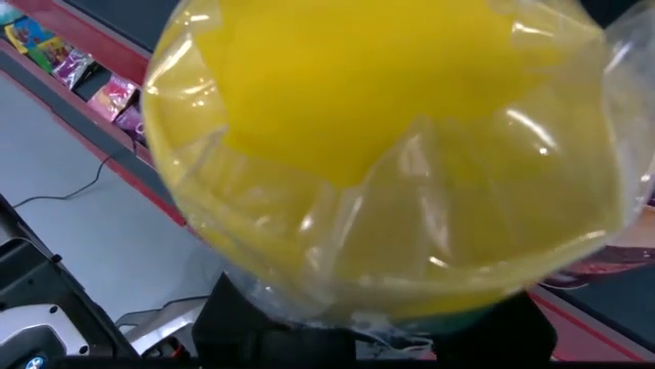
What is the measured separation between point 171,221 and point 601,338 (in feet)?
4.229

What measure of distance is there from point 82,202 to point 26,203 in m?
0.243

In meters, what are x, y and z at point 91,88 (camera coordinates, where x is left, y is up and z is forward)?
(0.639, 0.267, 0.912)

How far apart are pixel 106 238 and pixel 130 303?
27.8 centimetres

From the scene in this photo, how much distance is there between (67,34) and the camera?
0.392 metres

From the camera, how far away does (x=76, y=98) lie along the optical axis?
90.0 cm

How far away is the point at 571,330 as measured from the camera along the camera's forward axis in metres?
0.198

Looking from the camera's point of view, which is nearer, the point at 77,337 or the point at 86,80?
the point at 77,337

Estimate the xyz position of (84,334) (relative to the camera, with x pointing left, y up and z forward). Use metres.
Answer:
(0.264, -0.162, 0.367)

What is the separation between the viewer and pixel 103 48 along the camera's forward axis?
1.190ft

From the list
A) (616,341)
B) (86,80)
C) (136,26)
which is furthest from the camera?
(86,80)

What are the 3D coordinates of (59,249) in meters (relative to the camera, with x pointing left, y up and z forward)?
(0.989, -0.235, 1.247)

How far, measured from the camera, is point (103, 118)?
0.853 meters

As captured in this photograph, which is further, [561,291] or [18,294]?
[18,294]

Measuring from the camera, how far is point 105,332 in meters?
0.378

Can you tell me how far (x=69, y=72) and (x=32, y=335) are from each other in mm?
822

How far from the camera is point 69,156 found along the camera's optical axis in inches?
55.72

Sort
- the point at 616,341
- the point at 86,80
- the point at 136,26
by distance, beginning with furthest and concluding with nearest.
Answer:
the point at 86,80 → the point at 136,26 → the point at 616,341

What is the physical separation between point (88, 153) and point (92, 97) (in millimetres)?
661

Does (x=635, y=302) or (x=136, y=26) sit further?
(x=136, y=26)

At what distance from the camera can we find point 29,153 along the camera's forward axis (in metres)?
1.439

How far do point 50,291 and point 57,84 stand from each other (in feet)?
2.593

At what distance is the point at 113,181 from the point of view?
1.338m
